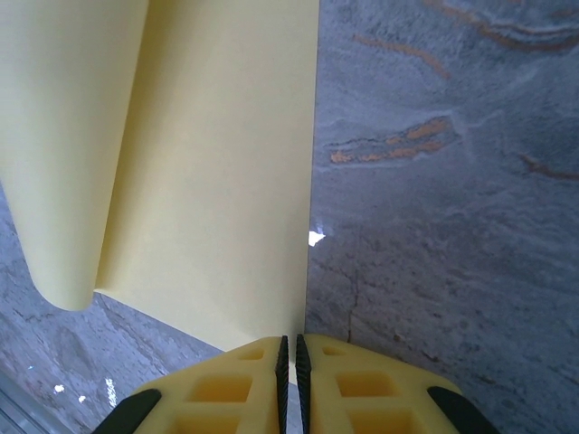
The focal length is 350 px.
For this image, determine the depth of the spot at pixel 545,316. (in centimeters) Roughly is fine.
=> It's about 6 centimeters away.
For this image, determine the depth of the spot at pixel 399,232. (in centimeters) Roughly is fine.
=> It's about 7 centimeters away.
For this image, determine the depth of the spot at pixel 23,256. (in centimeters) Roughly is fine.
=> It's about 17 centimeters away.
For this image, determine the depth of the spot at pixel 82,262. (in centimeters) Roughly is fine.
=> It's about 12 centimeters away.
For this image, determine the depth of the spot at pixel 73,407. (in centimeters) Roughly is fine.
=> It's about 20 centimeters away.
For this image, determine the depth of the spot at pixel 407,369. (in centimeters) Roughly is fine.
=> It's about 7 centimeters away.
